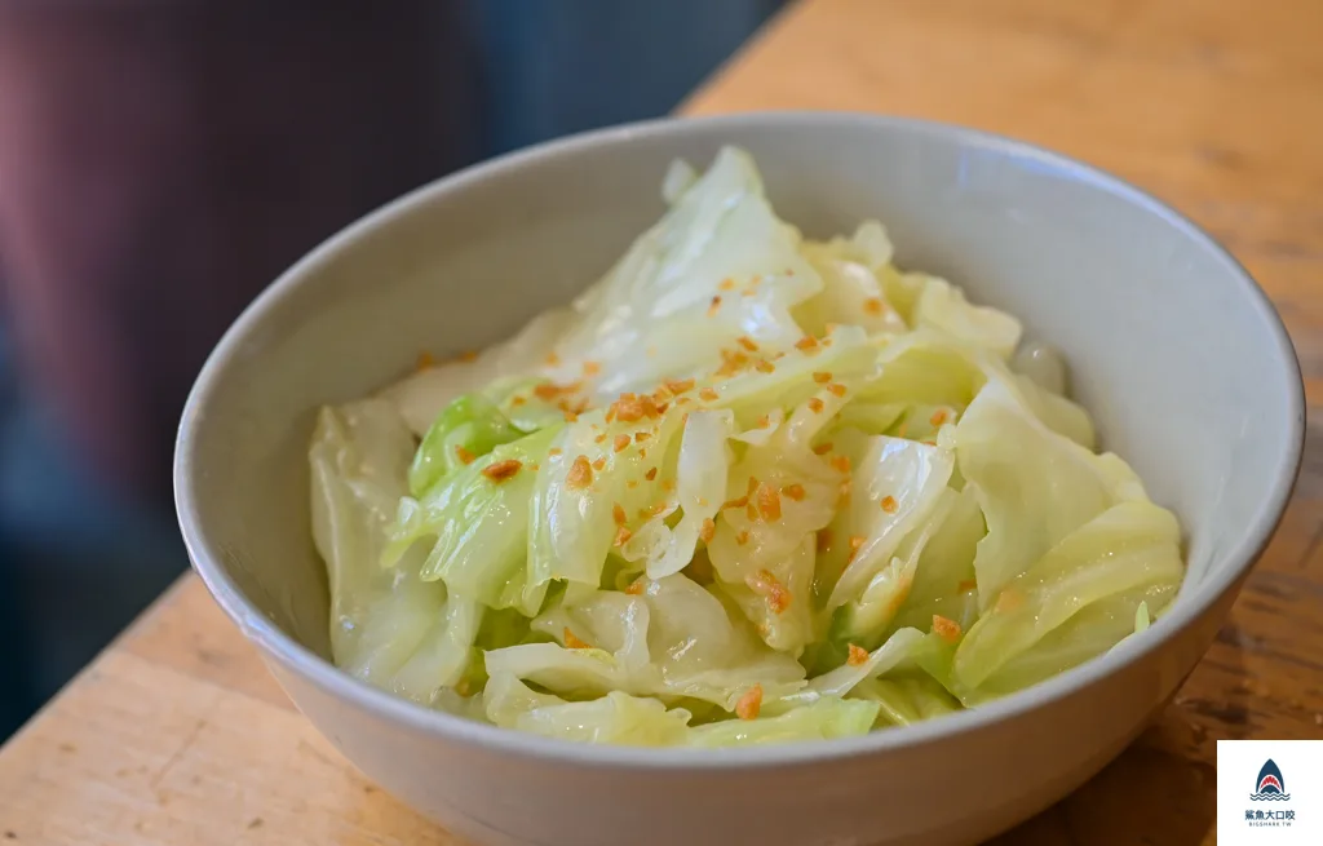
Prompt: Compare the stir-fried cabbage with the spot at (1088,682): which one is closer to the camera?
Response: the spot at (1088,682)

Prompt: Compare the spot at (730,416) with the spot at (740,246): which one is closer to the camera?
Response: the spot at (730,416)

Prompt: Find the depth of the spot at (1109,211). Answer in inches.
Response: 13.8 in

Prompt: How far is the stir-fried cabbage near (733,500) away from the spot at (740,246) (inches)?
Response: 2.8 in

